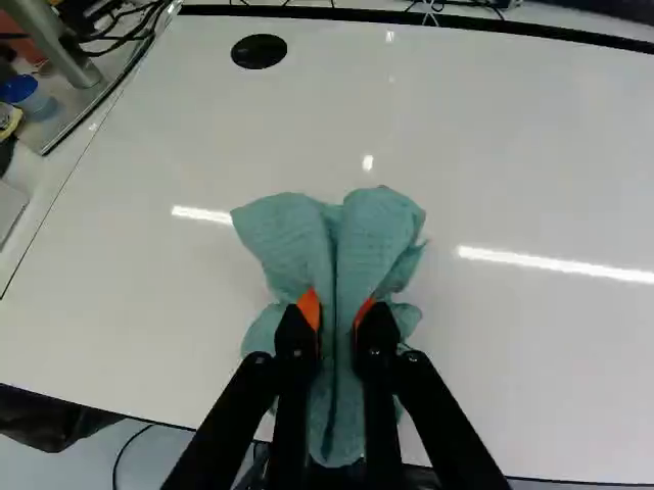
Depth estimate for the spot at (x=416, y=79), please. 350 mm
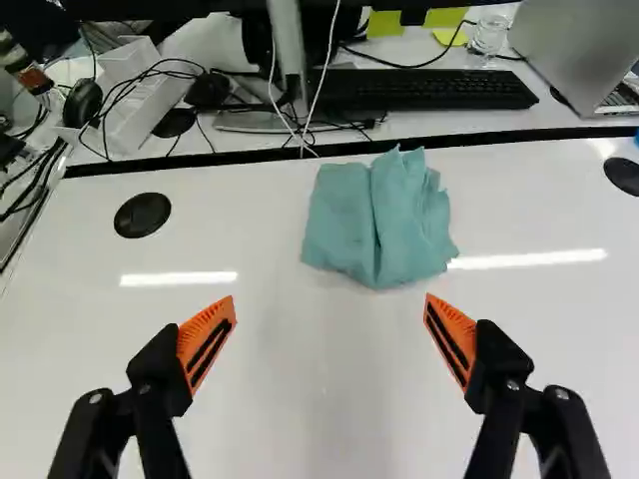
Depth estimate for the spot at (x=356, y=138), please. 440 mm
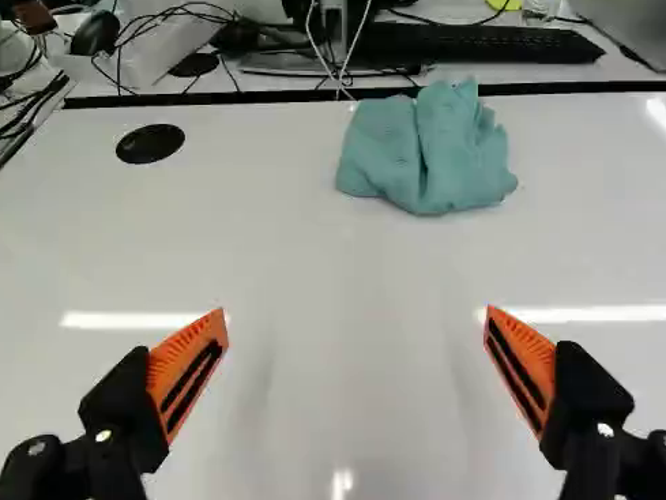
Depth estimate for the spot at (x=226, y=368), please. 271 mm
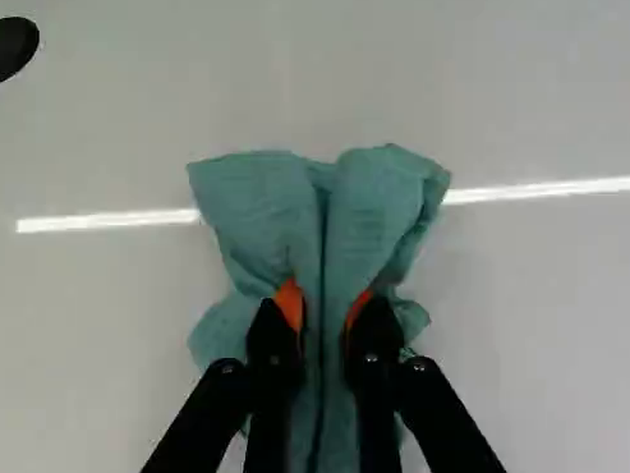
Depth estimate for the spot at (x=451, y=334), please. 200 mm
